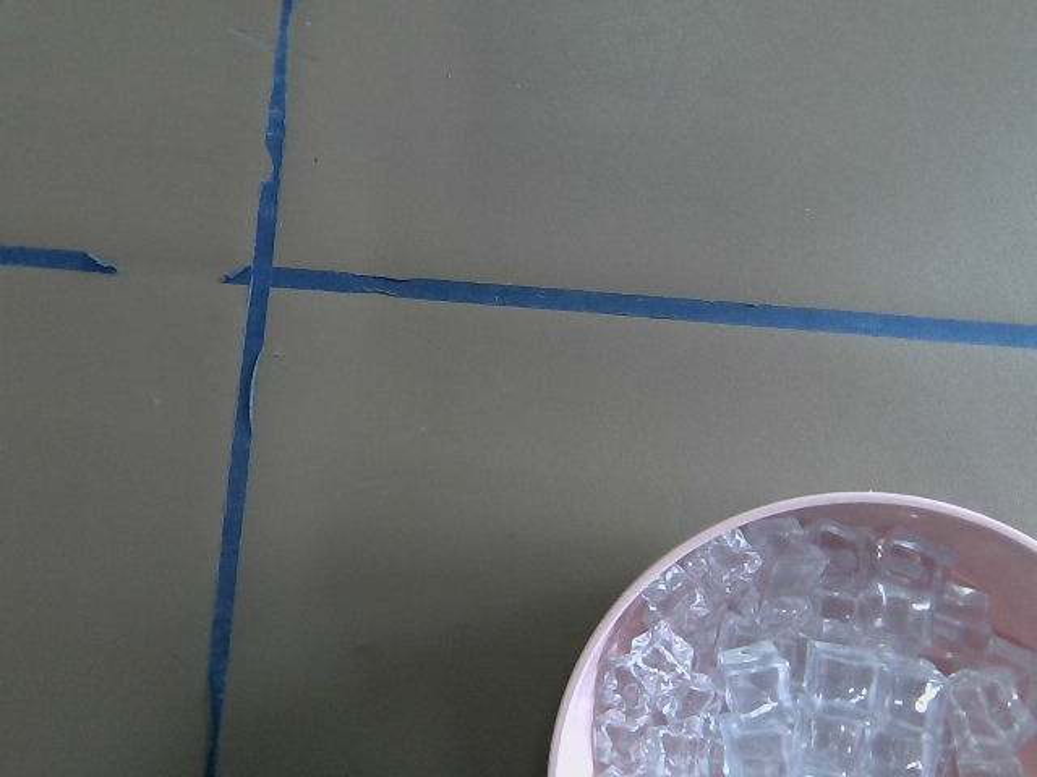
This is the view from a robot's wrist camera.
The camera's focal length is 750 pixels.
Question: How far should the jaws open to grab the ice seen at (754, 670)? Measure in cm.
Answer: 2.4 cm

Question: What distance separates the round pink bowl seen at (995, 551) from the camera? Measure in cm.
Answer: 25.6 cm

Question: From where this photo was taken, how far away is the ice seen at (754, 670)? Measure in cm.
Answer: 28.3 cm

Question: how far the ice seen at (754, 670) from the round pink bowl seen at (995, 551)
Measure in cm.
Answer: 9.4 cm

